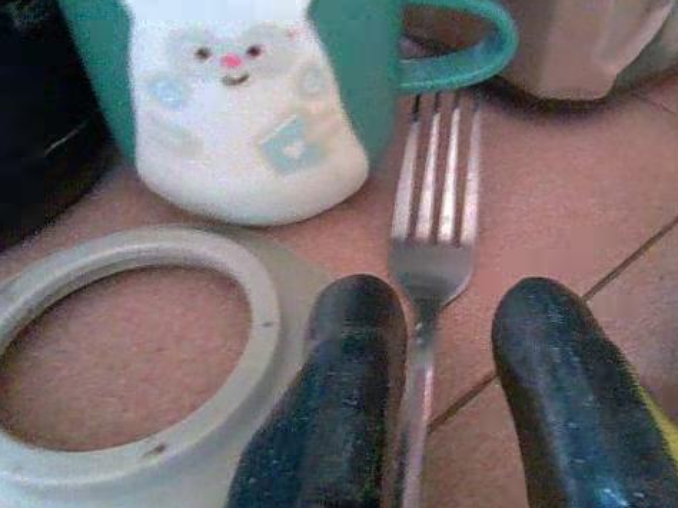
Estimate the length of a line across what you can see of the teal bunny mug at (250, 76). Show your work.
Physical size ≈ 10.4 cm
Endpoints: (90, 76), (488, 76)
Apparent size = 488 − 90 = 398 px
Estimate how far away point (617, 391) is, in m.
0.067
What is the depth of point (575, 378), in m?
0.069
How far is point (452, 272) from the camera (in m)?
0.157
